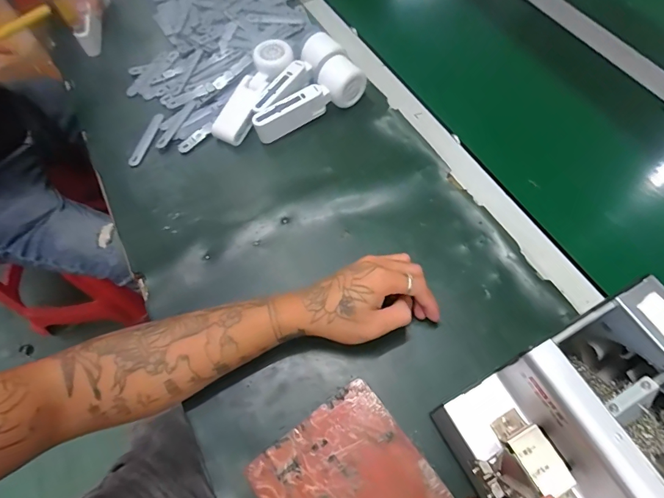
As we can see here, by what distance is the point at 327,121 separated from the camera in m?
0.586

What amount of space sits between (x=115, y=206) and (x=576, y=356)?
21.64 inches

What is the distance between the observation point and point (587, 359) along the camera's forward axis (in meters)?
0.366

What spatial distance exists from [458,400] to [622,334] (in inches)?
5.35

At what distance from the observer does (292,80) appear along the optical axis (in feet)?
1.855

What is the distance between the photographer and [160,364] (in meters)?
0.378

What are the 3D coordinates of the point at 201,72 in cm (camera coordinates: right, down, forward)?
(-19.7, -26.8, 62.6)

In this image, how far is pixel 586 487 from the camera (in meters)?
0.294

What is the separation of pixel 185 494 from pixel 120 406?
22.1 cm

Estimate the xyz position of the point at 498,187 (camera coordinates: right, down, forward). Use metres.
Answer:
(0.212, -0.079, 0.510)

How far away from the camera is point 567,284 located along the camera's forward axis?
1.423ft

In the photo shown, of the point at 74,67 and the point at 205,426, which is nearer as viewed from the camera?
the point at 205,426

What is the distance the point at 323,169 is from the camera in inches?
21.50

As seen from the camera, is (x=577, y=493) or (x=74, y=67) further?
(x=74, y=67)

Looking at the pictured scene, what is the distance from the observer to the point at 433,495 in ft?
1.096

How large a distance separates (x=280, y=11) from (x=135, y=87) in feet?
0.876

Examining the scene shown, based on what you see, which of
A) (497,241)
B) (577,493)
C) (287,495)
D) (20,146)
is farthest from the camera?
(20,146)

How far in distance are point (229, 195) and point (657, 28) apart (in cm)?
94.3

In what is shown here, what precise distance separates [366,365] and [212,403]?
162mm

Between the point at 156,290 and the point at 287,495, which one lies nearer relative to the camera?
the point at 287,495

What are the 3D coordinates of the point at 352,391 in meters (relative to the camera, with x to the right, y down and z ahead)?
(0.019, 0.131, 0.375)

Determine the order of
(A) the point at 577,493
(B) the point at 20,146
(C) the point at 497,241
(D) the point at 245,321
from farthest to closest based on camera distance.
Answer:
(B) the point at 20,146 > (C) the point at 497,241 > (D) the point at 245,321 > (A) the point at 577,493

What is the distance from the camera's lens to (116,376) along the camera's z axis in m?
0.371
